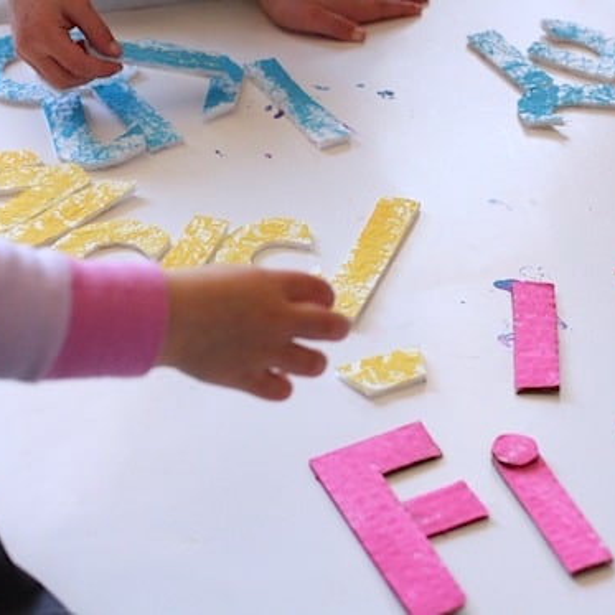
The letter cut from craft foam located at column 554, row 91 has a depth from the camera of 1.372 m.
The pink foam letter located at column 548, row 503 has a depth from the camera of 1.004 m.
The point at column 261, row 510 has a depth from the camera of 1.006 m.
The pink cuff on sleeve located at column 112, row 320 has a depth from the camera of 0.847 m.
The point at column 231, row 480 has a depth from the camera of 1.024 m.
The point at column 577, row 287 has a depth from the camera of 1.162 m.
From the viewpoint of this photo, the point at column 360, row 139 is 1.322 m away.
